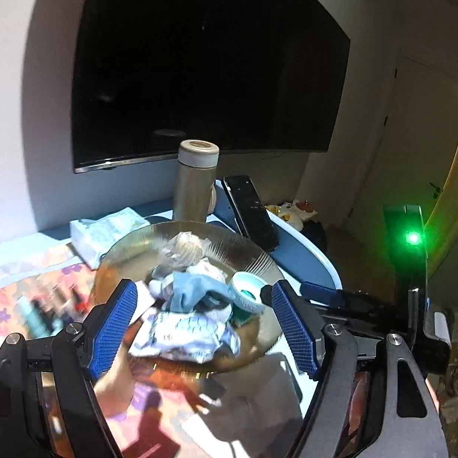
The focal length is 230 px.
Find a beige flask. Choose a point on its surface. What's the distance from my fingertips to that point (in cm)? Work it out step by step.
Where the fingertips would meet: at (202, 282), depth ≈ 13.1 cm
Beige flask: at (195, 182), depth ≈ 39.0 cm
Forward = object depth − fingertip depth = 39.0 − 13.1 = 25.9 cm
Right of the fingertips ≈ -1.2 cm
Down from the fingertips ≈ -10.3 cm
Distance = √(forward² + right² + down²) = √(25.9² + (-1.2)² + (-10.3)²) = 27.9 cm
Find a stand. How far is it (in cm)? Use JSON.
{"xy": [249, 208], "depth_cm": 42.8}
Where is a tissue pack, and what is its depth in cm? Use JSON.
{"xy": [104, 234], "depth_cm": 35.4}
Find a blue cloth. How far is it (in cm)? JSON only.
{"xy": [193, 290], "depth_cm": 26.6}
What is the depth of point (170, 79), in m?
0.326
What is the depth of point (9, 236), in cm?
36.0
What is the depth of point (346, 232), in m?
2.195
